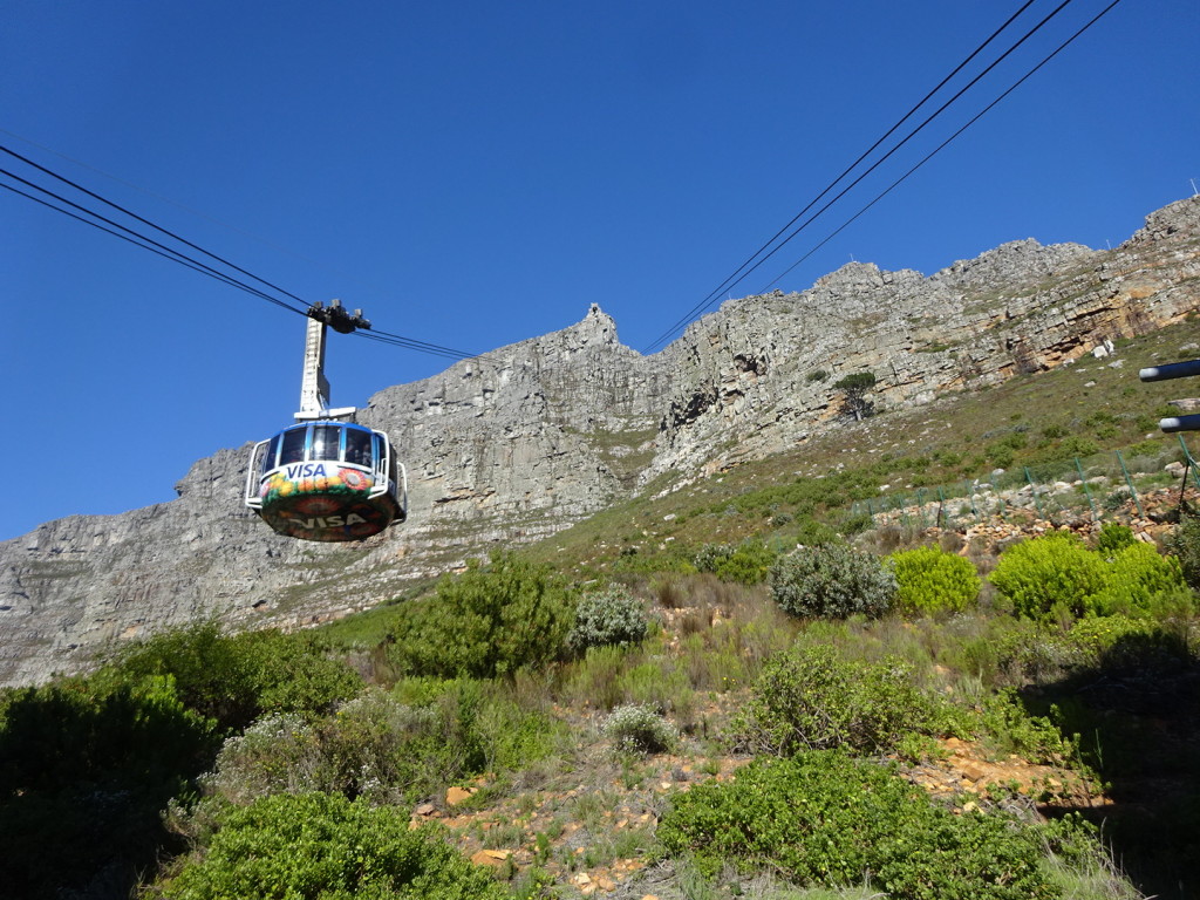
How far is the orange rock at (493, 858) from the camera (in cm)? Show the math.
Edges: (471, 857), (510, 859)
Real span ≈ 33.9 cm
Span in the image = √((510 - 471)² + (859 - 857)²) = 39 px
Focal length ≈ 570 px
Distance from the camera = focal length × real span / span in the image = 570 × 33.9 / 39 = 495.5 cm
